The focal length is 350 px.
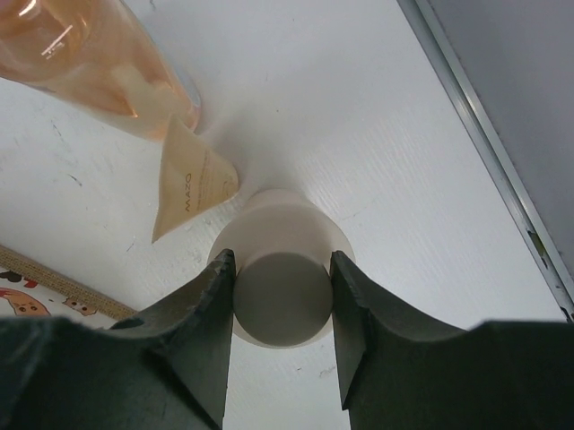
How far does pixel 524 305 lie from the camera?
0.978 feet

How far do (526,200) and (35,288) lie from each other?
1.448 feet

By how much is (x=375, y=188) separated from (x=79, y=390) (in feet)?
0.870

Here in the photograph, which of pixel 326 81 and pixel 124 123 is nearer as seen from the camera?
pixel 124 123

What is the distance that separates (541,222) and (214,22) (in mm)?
353

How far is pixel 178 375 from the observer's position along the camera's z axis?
6.6 cm

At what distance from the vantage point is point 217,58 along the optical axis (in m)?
0.272

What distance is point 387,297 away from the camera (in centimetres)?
9.4

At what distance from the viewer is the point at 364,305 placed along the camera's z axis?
8.9 centimetres

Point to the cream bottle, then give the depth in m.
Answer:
(278, 295), 0.130 m

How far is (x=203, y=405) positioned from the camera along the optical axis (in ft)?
0.286

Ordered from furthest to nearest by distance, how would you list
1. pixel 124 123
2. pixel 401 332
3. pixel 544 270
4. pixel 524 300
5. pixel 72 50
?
pixel 544 270 → pixel 524 300 → pixel 124 123 → pixel 72 50 → pixel 401 332

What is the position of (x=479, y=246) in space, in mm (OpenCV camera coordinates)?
(161, 25, 292)

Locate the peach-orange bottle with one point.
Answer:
[90,72]

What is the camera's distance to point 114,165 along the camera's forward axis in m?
0.277

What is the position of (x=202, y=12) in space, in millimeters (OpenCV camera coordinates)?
(-67, -159, 268)

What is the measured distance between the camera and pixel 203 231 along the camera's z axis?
28.5cm

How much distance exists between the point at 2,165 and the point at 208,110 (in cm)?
17.0

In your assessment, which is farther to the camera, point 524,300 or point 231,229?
point 524,300
